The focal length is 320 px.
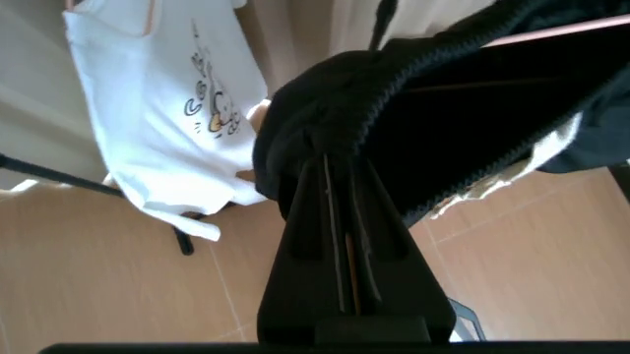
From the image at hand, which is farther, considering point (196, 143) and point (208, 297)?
point (208, 297)

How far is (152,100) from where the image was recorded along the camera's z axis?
0.42m

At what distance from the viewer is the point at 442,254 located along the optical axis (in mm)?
1255

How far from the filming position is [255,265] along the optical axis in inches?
49.31

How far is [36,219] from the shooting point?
51.08 inches

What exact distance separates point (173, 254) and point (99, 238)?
1.022ft

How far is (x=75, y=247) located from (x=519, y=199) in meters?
1.82

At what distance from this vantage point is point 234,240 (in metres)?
1.28

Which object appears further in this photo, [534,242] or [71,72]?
[534,242]

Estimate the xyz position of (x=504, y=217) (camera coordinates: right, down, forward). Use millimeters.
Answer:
(794, 169, 1290)

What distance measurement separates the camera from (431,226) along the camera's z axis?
4.245 feet

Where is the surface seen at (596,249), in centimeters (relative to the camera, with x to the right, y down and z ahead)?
(113.7, 29.1, 124.6)

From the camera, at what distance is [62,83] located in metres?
0.74

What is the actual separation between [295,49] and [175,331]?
1104 millimetres

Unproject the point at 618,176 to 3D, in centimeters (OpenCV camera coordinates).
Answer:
(127.7, 0.1, 129.7)

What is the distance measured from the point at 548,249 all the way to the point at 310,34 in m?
1.23

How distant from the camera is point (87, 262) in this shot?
4.130 feet

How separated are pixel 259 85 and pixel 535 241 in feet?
4.02

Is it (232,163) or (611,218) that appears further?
(611,218)

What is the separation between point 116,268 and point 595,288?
6.107 feet

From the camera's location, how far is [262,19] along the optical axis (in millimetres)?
824
